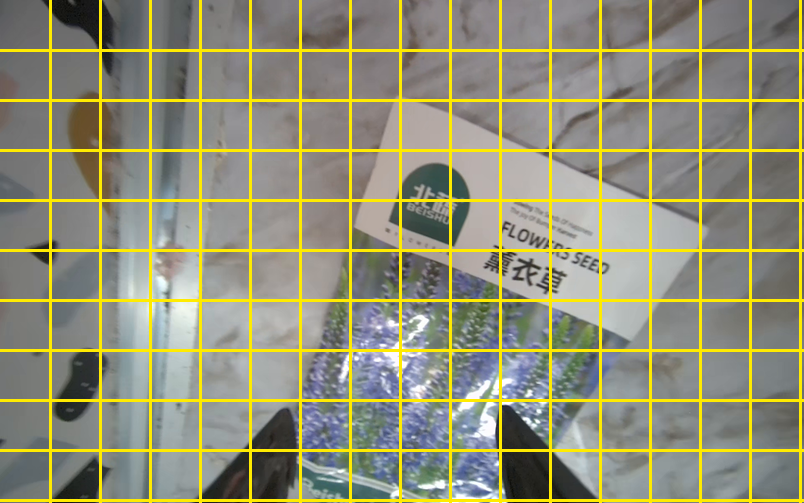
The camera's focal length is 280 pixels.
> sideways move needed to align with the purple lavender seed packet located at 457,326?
About 2.4 centimeters right, I think.
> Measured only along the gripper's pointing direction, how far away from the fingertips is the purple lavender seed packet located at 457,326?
2.7 centimeters or so.
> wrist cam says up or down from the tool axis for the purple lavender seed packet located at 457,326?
Shift up, then it points at the purple lavender seed packet located at 457,326.
